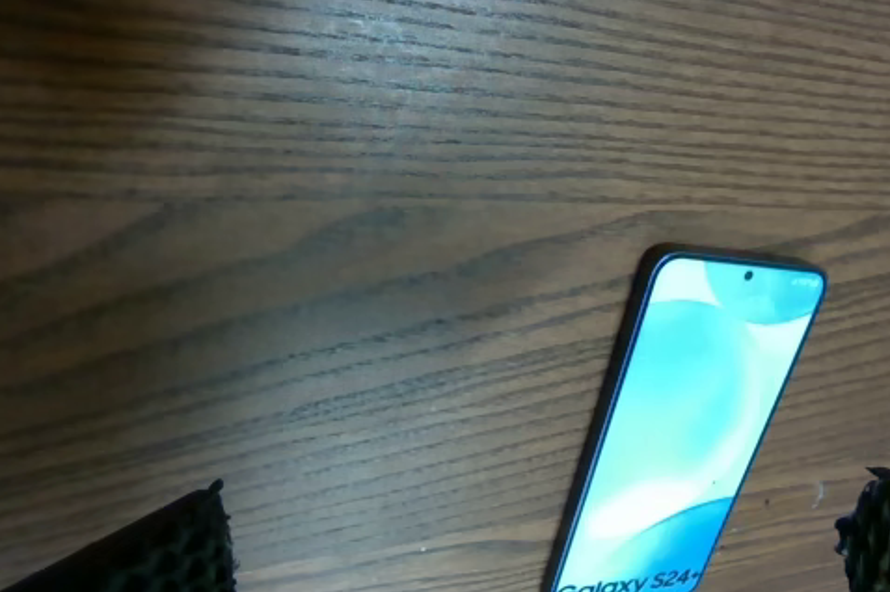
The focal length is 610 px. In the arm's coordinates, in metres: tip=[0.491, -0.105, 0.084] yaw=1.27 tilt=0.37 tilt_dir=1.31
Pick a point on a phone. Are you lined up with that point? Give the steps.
Phone: at (721, 309)
Spot straight below the gripper: (406, 303)
Gap right in the picture ~ 0.103 m
Gap up in the picture ~ -0.015 m
Picture right, in the arm's axes = (cos(yaw), sin(yaw)) = (cos(1.27), sin(1.27)) = (0.296, 0.955)
Picture up, in the arm's axes = (-sin(yaw), cos(yaw)) = (-0.955, 0.296)
Move = gap right * picture right + gap up * picture up = 0.103 * (0.296, 0.955) + (-0.015) * (-0.955, 0.296) = (0.045, 0.094) m
Goal = tip + move = (0.491, -0.105) + (0.045, 0.094) = (0.536, -0.011) m
Distance to move = sqrt(0.045**2 + 0.094**2) = 0.104 m
Lined up (within 0.02 m)? 0.104 >= 0.02, so no
